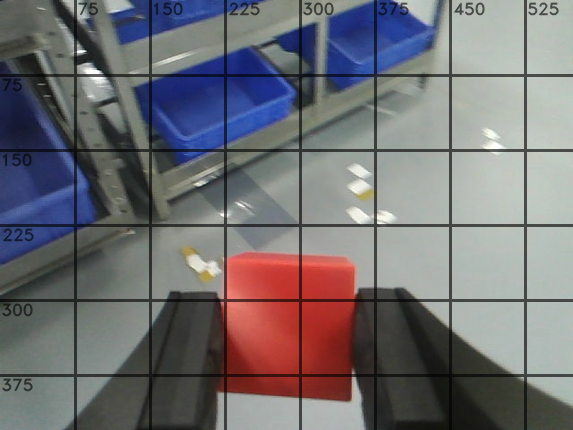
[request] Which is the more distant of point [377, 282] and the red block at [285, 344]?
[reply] point [377, 282]
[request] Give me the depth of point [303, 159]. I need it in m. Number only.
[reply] 1.68
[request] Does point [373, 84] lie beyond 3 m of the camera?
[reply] no
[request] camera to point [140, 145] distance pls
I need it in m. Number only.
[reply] 1.35
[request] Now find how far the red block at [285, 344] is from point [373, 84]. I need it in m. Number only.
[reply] 1.78
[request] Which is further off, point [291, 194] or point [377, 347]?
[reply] point [291, 194]
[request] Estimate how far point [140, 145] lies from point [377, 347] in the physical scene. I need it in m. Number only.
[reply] 1.35
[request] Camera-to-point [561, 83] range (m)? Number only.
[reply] 2.05
